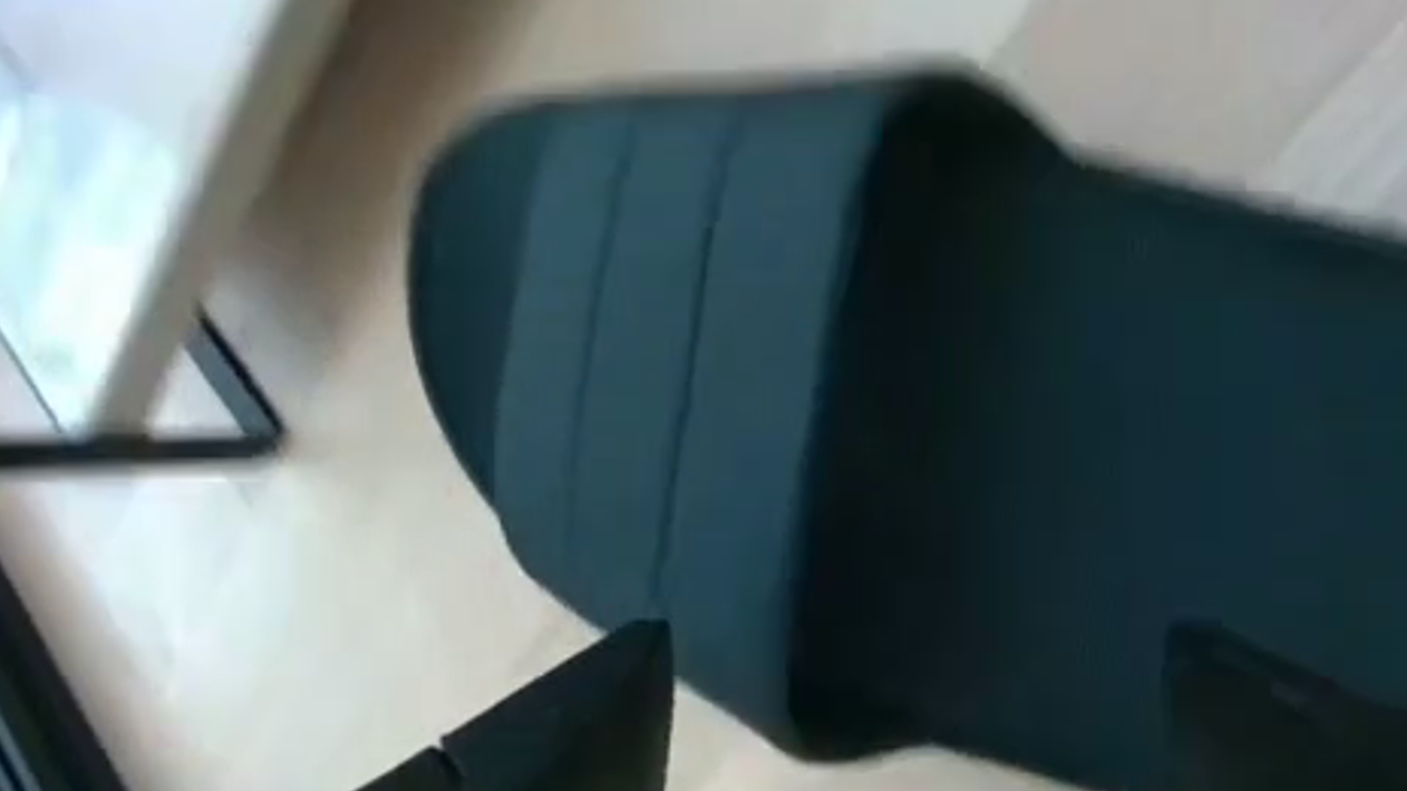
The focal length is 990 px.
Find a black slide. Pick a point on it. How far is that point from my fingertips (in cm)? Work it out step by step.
Where the fingertips would meet: pixel (932, 674), depth ~ 11.0 cm
Black slide: pixel (1081, 495), depth ~ 14.6 cm
Ahead = object depth - fingertip depth = 14.6 - 11.0 = 3.6 cm
Right of the fingertips ~ 2.5 cm
Down from the fingertips ~ -2.0 cm
Distance = sqrt(ahead**2 + right**2 + down**2) = sqrt(3.6**2 + 2.5**2 + (-2.0)**2) = 4.8 cm
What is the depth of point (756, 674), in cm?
13.2
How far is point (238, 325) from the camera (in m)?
0.265
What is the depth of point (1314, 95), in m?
0.144
